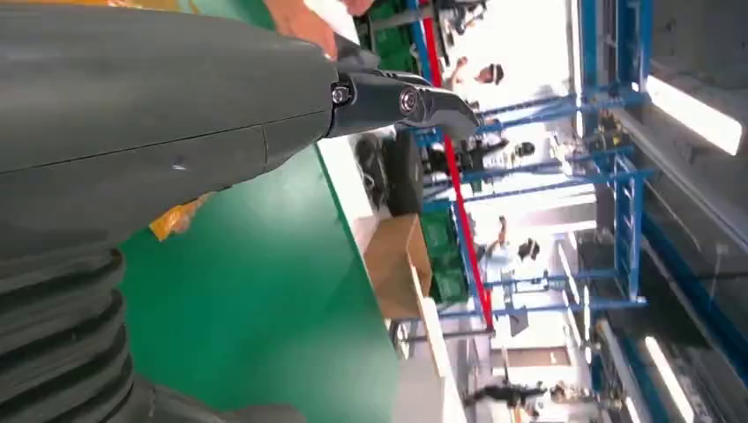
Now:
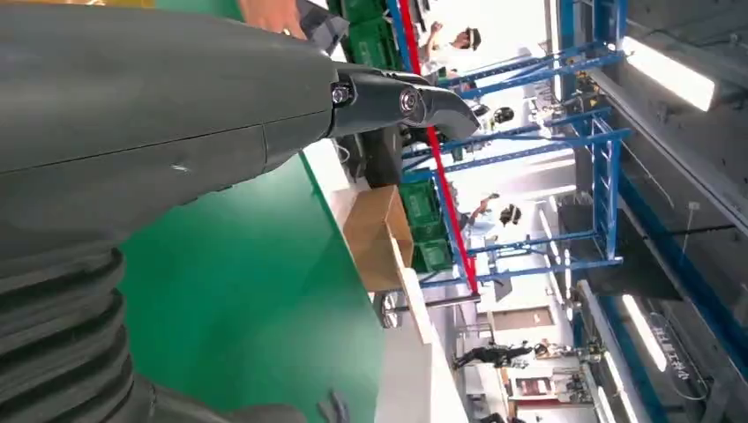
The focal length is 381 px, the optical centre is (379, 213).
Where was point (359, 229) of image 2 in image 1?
[379, 256]
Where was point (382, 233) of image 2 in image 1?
[402, 261]
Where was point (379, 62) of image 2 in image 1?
hidden
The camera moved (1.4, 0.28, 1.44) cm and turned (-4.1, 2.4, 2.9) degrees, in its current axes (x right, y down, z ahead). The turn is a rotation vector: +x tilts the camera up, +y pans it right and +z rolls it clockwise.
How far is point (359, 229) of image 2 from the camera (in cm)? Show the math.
Same point in image 1: (379, 256)
Lens distortion: small
Corrected for the turn = (379, 256) rotated by (4.1, -2.4, -2.9) degrees = (365, 229)
Shift in x = 365 - 359 = 6 px, too small to triangulate
Depth by eye ~ 93.3 cm
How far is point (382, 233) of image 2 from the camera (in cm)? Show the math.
Same point in image 1: (402, 261)
Lens distortion: small
Corrected for the turn = (402, 261) rotated by (4.1, -2.4, -2.9) degrees = (388, 233)
Shift in x = 388 - 382 = 6 px, too small to triangulate
Depth by eye ~ 92.4 cm
